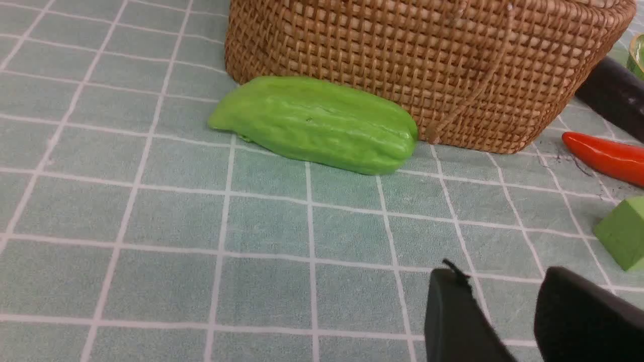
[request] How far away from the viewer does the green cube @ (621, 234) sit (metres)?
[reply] 0.298 m
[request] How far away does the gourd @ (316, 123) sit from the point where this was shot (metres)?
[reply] 0.266 m
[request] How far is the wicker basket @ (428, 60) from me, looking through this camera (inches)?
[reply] 11.3 in
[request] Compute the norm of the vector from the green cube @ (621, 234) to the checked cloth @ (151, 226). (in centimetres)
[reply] 28.9 cm
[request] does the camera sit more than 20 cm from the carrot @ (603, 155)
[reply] Yes
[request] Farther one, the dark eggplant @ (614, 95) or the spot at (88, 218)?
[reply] The dark eggplant @ (614, 95)
